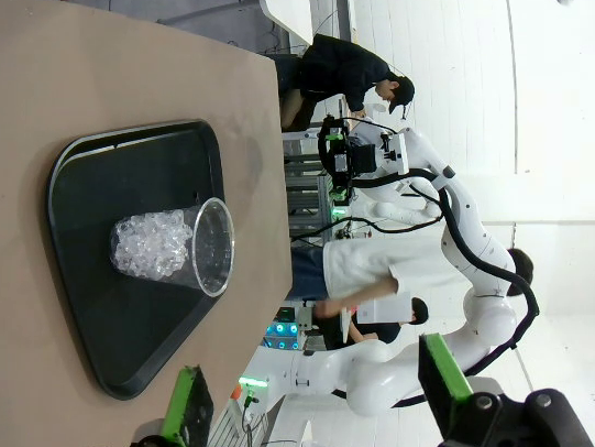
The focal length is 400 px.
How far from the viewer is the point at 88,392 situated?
1.067ft

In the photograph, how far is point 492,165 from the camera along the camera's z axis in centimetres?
361.7

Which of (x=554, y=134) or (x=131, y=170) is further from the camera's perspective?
(x=554, y=134)

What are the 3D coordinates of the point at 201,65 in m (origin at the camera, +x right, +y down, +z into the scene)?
(-0.141, -0.235, 0.546)

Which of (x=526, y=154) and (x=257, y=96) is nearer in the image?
(x=257, y=96)

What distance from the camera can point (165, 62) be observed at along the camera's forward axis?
45.4cm

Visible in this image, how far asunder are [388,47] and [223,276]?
12.664 feet

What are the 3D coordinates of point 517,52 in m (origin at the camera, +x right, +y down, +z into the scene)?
(2.127, -1.717, 3.235)

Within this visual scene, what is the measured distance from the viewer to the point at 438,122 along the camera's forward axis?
3695 millimetres

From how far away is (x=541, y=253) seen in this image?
3652mm

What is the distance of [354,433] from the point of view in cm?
300.1

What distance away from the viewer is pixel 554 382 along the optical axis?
9.420ft

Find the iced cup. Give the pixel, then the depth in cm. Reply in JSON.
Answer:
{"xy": [172, 247], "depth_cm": 34.7}

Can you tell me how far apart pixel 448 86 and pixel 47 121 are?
390.5 cm

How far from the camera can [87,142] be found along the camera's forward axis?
0.32 metres

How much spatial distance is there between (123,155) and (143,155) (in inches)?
1.46

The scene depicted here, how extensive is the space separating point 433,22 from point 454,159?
140.0 cm

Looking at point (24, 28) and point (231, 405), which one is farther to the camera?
point (231, 405)
